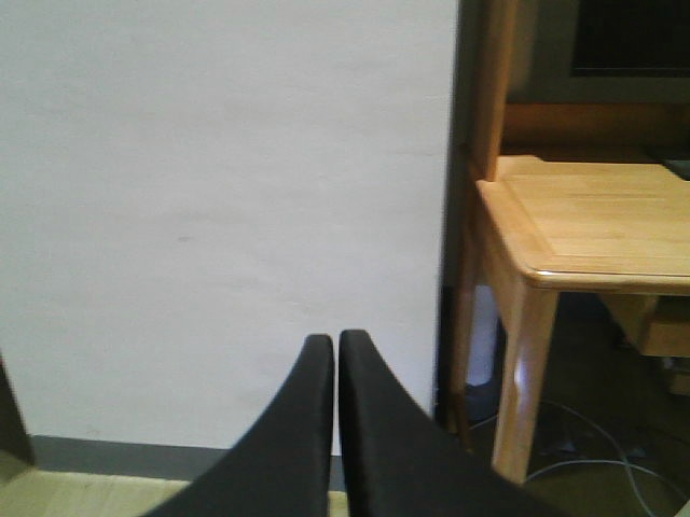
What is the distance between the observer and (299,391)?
0.297 ft

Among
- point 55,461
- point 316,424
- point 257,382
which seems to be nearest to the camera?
point 316,424

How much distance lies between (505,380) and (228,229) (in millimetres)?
508

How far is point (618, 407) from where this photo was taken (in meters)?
1.40

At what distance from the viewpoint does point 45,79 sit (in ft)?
2.78

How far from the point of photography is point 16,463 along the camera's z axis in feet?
4.20

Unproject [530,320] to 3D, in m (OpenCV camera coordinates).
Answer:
(0.235, 0.101, 0.644)

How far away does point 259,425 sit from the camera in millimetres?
81

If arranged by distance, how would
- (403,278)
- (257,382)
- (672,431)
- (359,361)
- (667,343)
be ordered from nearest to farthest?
1. (359,361)
2. (667,343)
3. (403,278)
4. (257,382)
5. (672,431)

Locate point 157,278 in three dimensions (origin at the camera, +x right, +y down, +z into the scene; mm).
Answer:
(-327, 78, 991)

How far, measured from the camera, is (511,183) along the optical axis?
84.7 cm

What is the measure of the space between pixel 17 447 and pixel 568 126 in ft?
4.75

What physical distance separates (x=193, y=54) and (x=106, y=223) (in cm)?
34.7

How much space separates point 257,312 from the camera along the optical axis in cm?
100.1

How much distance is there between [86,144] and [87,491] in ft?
2.64

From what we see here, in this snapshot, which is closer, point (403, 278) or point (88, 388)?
point (403, 278)

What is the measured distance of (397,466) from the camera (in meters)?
0.07

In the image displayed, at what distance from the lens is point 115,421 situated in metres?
1.17

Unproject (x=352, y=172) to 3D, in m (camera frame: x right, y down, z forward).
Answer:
(0.028, -0.102, 0.864)

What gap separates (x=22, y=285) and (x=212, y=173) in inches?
18.25

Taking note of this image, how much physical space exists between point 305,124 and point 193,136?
18.5 centimetres

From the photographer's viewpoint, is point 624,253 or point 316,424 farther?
point 624,253

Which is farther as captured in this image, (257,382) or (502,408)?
(257,382)
